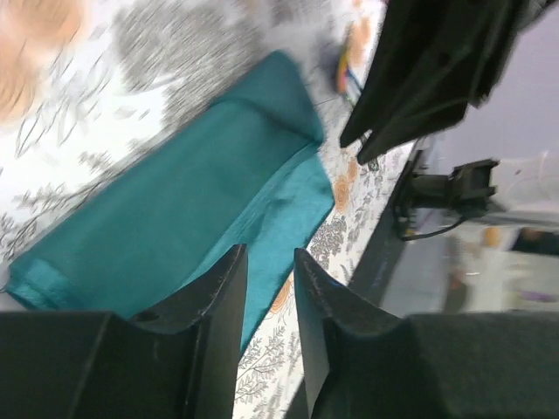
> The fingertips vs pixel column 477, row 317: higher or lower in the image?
The fingertips are higher in the image.
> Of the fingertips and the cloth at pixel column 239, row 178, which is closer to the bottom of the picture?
The fingertips are nearer the bottom of the picture than the cloth at pixel column 239, row 178.
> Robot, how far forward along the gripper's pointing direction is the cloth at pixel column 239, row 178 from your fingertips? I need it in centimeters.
Estimated 8.9 cm.
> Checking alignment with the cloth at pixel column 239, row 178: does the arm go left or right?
For the cloth at pixel column 239, row 178, it's left.
